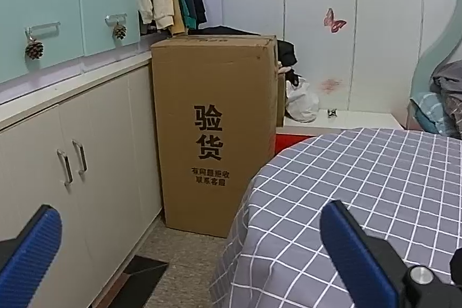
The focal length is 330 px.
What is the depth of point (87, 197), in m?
0.943
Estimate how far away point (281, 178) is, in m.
0.497
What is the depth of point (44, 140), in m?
0.755
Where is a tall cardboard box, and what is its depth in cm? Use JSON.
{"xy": [214, 87], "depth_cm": 117.9}
